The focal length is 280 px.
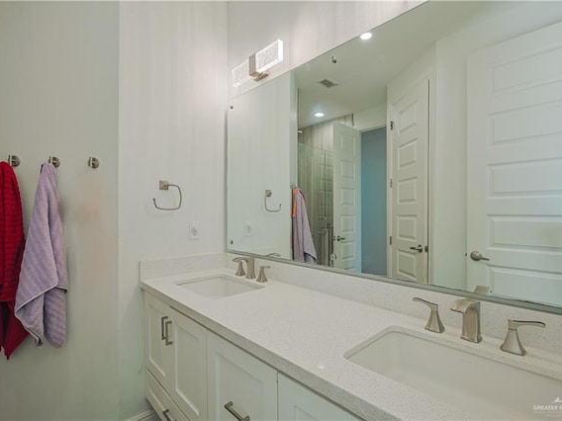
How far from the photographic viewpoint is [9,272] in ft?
4.26

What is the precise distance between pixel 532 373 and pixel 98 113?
1.98m

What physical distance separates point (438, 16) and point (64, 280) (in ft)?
6.56

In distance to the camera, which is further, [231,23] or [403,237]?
[231,23]

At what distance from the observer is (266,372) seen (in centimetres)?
78

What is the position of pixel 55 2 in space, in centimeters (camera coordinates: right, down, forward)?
(-120, -110, 145)

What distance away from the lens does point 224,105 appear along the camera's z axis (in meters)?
1.91

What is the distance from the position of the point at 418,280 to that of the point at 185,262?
1260 millimetres

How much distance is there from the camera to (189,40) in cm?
172

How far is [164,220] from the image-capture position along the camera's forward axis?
5.29 ft

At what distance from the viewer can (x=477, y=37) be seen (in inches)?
37.6

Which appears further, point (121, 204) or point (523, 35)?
point (121, 204)

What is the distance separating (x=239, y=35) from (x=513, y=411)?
7.13ft

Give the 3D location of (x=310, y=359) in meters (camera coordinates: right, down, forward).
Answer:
(0.07, 0.37, 0.71)

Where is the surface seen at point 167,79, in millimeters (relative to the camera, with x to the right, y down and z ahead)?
(-664, -765, 1618)

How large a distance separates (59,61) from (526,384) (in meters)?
2.29

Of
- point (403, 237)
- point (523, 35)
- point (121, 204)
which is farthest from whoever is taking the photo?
point (121, 204)

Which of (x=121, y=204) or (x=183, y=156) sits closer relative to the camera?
(x=121, y=204)

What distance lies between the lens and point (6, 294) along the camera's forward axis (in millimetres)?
1303

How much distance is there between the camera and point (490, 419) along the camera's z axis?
538 mm

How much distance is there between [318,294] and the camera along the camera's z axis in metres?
1.29

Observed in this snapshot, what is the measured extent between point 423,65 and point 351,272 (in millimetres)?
883

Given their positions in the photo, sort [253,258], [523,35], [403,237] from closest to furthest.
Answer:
[523,35], [403,237], [253,258]
